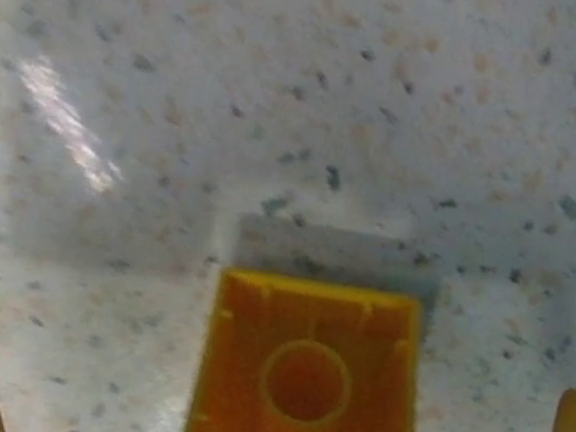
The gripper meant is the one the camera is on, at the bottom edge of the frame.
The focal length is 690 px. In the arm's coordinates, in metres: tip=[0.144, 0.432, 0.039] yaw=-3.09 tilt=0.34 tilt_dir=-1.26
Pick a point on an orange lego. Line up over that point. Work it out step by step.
Orange lego: at (304, 397)
Spot straight below the gripper: (278, 413)
Offset right in the picture ≈ 0.004 m
Offset up in the picture ≈ -0.001 m
Picture right, in the arm's axes = (cos(yaw), sin(yaw)) = (cos(-3.09), sin(-3.09)) = (-0.999, -0.052)
Picture up, in the arm's axes = (-sin(yaw), cos(yaw)) = (0.052, -0.999)
Move = offset right * picture right + offset up * picture up = 0.004 * (-0.999, -0.052) + (-0.001) * (0.052, -0.999) = (-0.004, 0.001) m
New position = tip + move = (0.144, 0.432) + (-0.004, 0.001) = (0.140, 0.433) m
Length of the move = sqrt((-0.004)^2 + 0.001^2) = 0.004 m
Lined up to begin with (within 0.02 m)? 0.004 < 0.02, so yes
